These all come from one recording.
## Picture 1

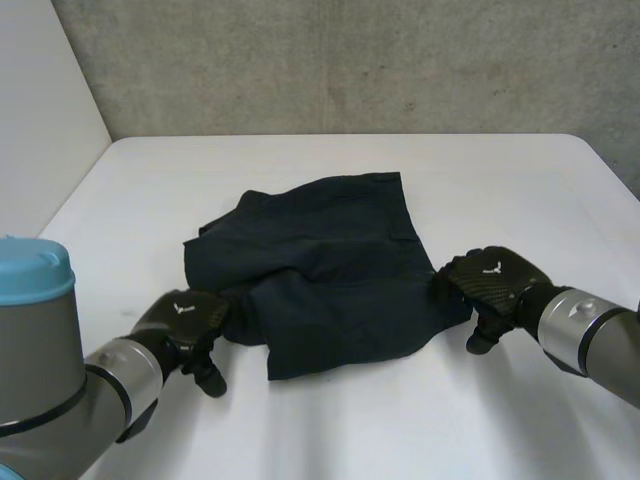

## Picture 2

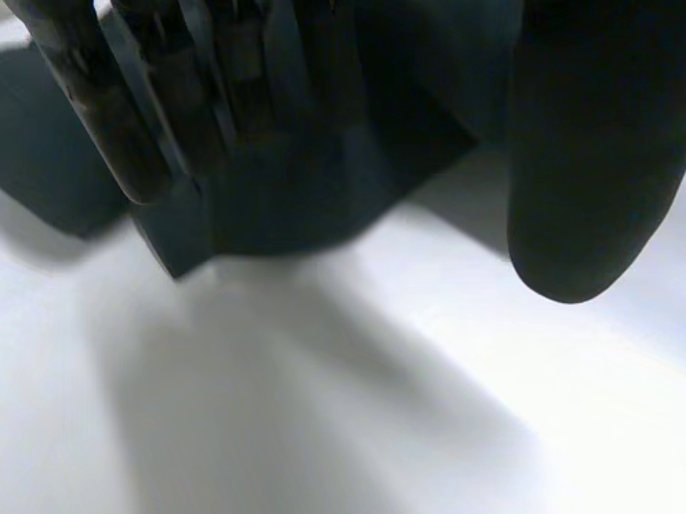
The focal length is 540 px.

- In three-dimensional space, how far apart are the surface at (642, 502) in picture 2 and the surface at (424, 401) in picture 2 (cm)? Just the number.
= 11.1
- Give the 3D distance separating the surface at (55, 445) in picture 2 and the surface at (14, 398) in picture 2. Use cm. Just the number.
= 4.2
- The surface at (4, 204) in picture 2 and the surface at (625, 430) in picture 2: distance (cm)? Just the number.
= 44.0
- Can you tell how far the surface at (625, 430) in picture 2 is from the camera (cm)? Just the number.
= 28.8
